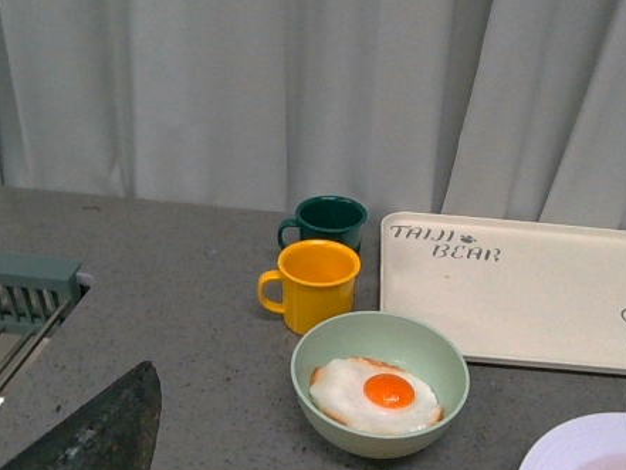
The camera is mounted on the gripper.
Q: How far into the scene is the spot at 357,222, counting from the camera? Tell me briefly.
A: Depth: 621 mm.
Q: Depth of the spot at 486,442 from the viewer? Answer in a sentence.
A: It's 431 mm away.
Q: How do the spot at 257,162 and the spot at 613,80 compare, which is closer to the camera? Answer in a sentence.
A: The spot at 613,80 is closest.
